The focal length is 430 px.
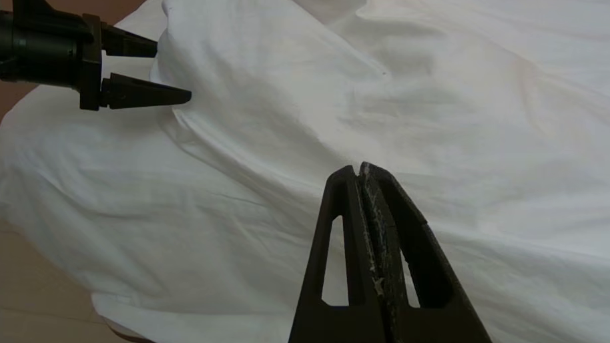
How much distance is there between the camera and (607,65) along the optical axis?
44.3 centimetres

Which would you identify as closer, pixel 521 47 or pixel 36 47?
pixel 36 47

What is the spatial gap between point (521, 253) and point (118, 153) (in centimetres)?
40.1

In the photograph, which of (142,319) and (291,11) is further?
(142,319)

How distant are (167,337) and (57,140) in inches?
10.53

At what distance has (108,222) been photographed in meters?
0.50

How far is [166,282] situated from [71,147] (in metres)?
0.18

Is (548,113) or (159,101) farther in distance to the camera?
(159,101)

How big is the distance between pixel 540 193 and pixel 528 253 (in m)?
0.05

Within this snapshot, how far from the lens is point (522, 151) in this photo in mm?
314

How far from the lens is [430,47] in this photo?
341 millimetres

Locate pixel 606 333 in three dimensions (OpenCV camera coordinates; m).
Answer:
(0.218, 0.117, 0.290)

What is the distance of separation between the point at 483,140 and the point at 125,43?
1.139ft

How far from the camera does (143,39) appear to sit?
18.02 inches

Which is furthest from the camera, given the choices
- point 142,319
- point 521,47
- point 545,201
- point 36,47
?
point 142,319

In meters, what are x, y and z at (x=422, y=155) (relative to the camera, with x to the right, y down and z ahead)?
(0.090, -0.012, 0.326)

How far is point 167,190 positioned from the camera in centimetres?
45.4

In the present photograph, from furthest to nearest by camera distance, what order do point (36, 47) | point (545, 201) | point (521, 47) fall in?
point (521, 47) → point (36, 47) → point (545, 201)

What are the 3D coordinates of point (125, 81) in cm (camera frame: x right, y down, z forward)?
(-15.5, -7.8, 39.5)

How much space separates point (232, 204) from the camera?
0.43m

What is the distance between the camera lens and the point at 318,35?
1.259ft

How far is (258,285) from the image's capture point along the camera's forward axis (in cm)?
49.9

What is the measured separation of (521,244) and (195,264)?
0.34 m
